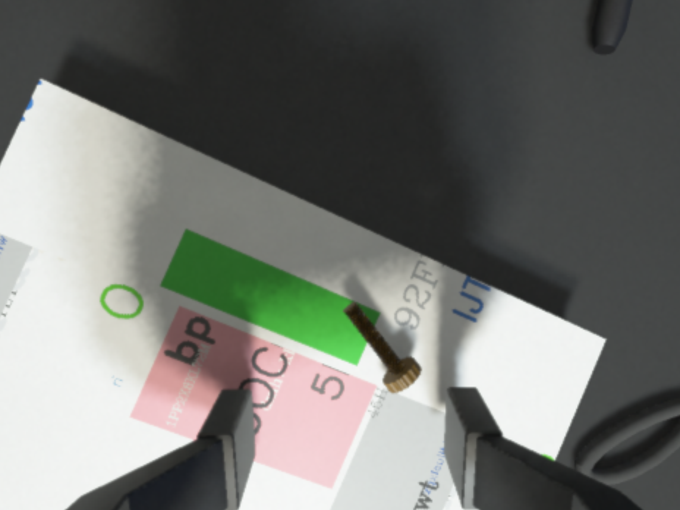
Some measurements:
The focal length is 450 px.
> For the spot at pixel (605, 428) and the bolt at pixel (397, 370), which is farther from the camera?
the spot at pixel (605, 428)
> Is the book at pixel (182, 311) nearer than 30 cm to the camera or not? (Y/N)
Y
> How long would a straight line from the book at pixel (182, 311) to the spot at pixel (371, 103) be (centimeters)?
approximately 9.1 cm
